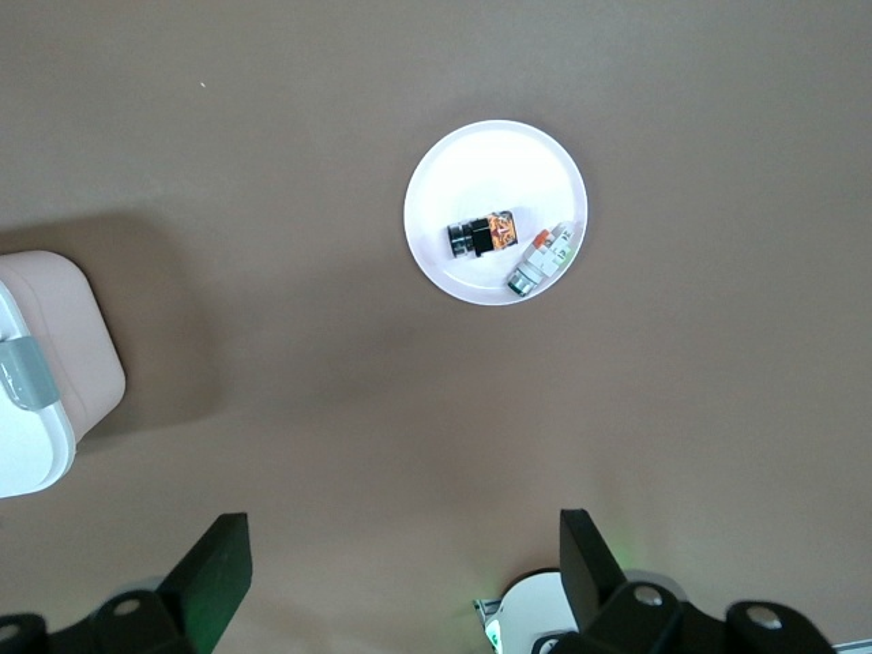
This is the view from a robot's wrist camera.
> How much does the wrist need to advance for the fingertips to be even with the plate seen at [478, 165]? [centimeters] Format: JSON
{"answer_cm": 39.1}
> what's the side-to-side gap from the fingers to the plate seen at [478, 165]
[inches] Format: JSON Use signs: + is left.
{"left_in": -2.1}
